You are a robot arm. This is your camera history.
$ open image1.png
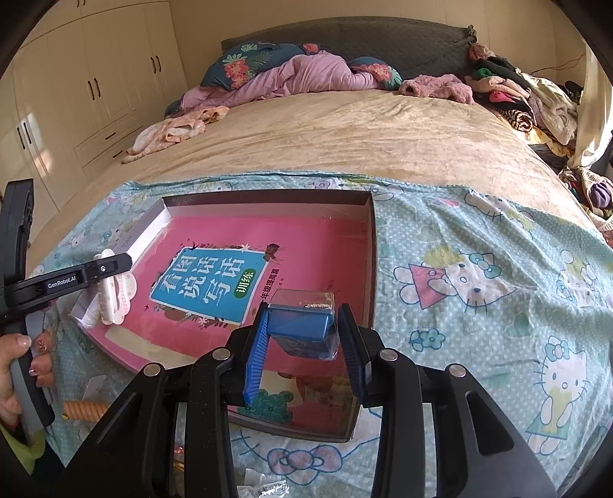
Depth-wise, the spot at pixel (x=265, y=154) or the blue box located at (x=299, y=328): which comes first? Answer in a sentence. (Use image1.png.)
Of the blue box located at (x=299, y=328) and the spot at pixel (x=265, y=154), the one nearer the lens is the blue box located at (x=299, y=328).
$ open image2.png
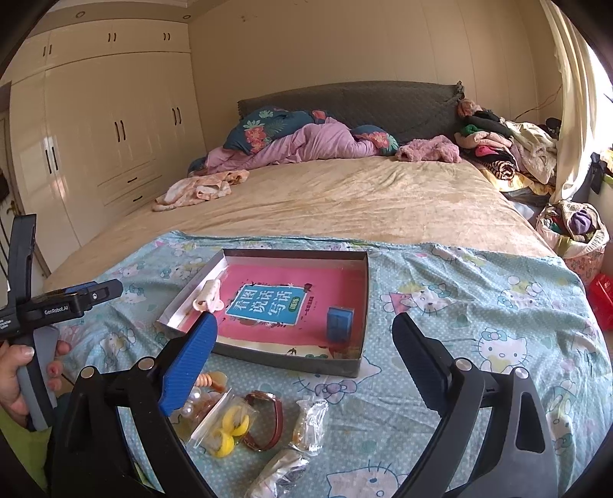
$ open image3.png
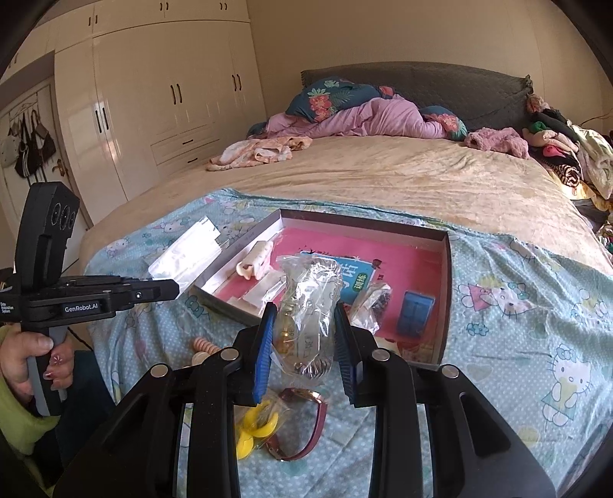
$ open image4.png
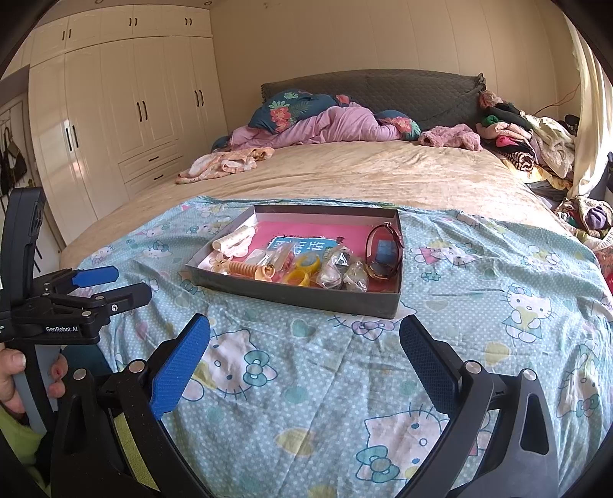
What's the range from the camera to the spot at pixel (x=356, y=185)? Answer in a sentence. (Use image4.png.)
The picture puts the spot at pixel (x=356, y=185) at a depth of 644 mm.
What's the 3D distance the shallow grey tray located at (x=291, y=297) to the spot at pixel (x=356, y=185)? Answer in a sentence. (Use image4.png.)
The shallow grey tray located at (x=291, y=297) and the spot at pixel (x=356, y=185) sit about 468 mm from each other.
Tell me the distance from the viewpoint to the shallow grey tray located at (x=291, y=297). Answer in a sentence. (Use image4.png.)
The estimated depth of the shallow grey tray located at (x=291, y=297) from the camera is 280 mm.
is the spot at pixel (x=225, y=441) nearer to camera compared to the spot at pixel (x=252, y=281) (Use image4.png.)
Yep
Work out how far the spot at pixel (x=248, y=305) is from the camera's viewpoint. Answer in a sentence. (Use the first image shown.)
Looking through the camera, the spot at pixel (x=248, y=305) is about 194 mm away.
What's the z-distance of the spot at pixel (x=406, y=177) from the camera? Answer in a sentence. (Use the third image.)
Seen from the camera, the spot at pixel (x=406, y=177) lies at a depth of 595 mm.
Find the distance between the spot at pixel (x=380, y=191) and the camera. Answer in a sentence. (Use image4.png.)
The distance from the camera to the spot at pixel (x=380, y=191) is 588 mm.
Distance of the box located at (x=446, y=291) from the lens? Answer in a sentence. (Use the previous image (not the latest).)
The distance from the camera to the box located at (x=446, y=291) is 229 mm.
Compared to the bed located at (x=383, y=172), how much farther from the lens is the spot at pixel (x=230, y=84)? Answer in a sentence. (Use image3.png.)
The extra depth of the spot at pixel (x=230, y=84) over the bed located at (x=383, y=172) is 1408 mm.
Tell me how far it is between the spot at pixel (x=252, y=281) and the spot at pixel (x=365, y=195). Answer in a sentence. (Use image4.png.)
The direct distance between the spot at pixel (x=252, y=281) and the spot at pixel (x=365, y=195) works out to 402 mm.
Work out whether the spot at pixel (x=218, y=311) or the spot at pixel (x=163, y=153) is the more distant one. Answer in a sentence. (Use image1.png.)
In terms of distance to the camera, between the spot at pixel (x=218, y=311) and the spot at pixel (x=163, y=153) the larger belongs to the spot at pixel (x=163, y=153).
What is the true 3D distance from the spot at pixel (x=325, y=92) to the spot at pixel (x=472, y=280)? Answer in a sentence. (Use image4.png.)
Between the spot at pixel (x=325, y=92) and the spot at pixel (x=472, y=280), the distance is 2147 mm.
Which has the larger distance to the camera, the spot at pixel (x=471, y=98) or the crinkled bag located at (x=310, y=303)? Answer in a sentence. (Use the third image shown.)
Of the two, the spot at pixel (x=471, y=98) and the crinkled bag located at (x=310, y=303), the farther is the spot at pixel (x=471, y=98).
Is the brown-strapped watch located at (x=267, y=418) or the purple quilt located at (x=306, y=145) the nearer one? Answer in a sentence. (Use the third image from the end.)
From the camera's viewpoint, the closer of the brown-strapped watch located at (x=267, y=418) and the purple quilt located at (x=306, y=145) is the brown-strapped watch.
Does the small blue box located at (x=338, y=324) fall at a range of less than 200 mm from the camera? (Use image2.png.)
Nope
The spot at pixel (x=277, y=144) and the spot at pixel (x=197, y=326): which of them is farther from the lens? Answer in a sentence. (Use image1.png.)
Comparing the spot at pixel (x=197, y=326) and the spot at pixel (x=277, y=144), the more distant object is the spot at pixel (x=277, y=144).
